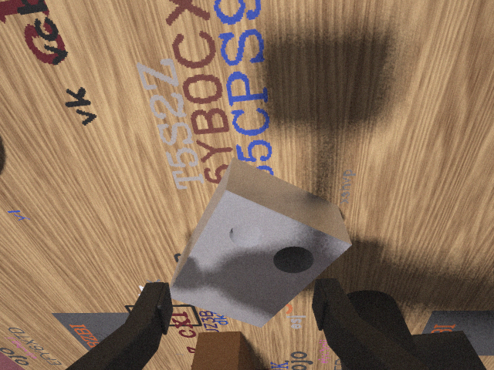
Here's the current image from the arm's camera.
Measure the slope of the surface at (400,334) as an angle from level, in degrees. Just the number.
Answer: 89
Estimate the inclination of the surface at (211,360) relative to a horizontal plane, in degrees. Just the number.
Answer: 90
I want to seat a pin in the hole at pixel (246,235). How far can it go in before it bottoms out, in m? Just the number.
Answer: 0.005
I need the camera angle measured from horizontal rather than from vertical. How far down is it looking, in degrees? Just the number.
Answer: 56
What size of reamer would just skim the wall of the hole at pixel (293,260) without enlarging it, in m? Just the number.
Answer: 0.022
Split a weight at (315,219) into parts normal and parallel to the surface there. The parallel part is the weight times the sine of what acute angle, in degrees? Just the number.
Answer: 90
